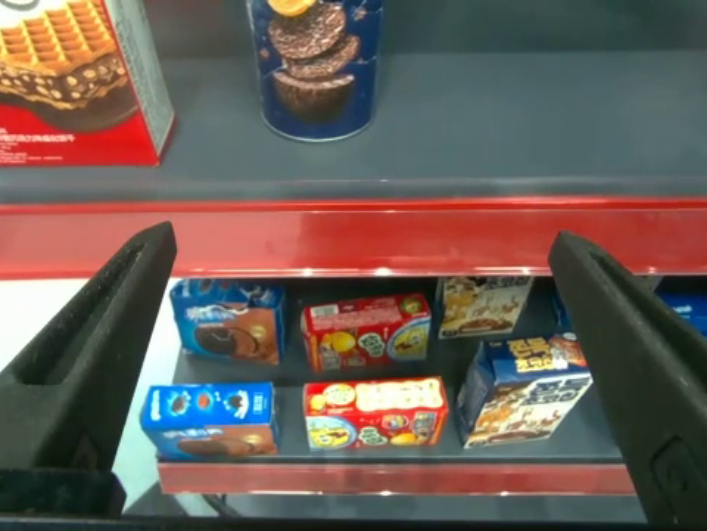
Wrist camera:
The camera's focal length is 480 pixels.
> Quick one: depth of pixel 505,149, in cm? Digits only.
27.4
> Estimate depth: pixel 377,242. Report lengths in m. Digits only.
0.255
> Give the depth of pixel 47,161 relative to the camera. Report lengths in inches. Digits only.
9.9
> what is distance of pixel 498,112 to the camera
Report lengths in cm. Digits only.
29.8
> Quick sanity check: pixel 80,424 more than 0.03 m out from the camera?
Yes.
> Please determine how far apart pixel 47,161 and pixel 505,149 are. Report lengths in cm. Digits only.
25.0
